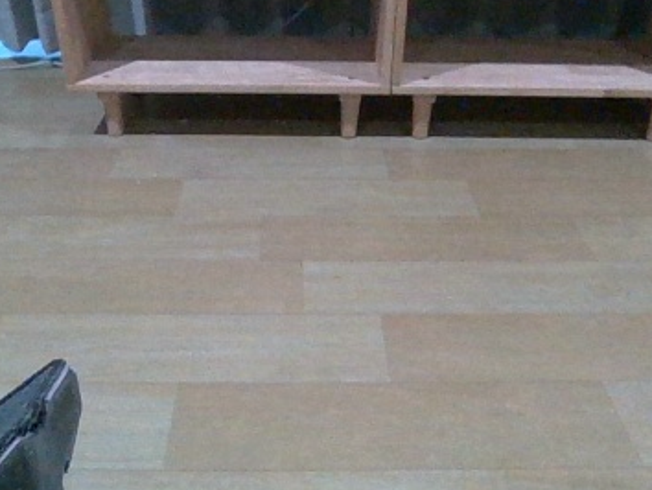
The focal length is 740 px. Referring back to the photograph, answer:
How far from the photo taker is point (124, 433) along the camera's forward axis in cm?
76.1

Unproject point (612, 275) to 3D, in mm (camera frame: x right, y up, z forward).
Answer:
(401, -42, 1041)

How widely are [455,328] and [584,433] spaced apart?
205mm

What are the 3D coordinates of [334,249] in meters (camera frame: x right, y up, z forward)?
(0.012, -0.006, 1.072)

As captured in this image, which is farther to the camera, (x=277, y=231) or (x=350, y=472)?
(x=277, y=231)

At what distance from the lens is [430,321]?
3.082 feet

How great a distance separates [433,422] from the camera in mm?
795

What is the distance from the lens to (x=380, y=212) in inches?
45.87

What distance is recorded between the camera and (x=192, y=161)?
51.23 inches

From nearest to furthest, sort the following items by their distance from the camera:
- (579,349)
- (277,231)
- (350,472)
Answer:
(350,472), (579,349), (277,231)

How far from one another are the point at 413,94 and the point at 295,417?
0.808 m

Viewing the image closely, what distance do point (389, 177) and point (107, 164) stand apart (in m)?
0.492

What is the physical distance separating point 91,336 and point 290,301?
0.254 metres

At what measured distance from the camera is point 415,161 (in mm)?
1331

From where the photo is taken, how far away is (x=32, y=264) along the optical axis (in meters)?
1.012

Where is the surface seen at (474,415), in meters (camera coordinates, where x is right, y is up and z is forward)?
(0.161, -0.185, 0.805)

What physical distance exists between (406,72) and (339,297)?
651 mm

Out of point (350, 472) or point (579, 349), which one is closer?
point (350, 472)

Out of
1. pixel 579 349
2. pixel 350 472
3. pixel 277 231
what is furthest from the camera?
pixel 277 231

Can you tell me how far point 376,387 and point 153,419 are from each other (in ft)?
0.815

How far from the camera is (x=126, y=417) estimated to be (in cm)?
78.2

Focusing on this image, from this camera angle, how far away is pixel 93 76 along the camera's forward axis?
1.407 m

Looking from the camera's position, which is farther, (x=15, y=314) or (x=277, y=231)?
(x=277, y=231)
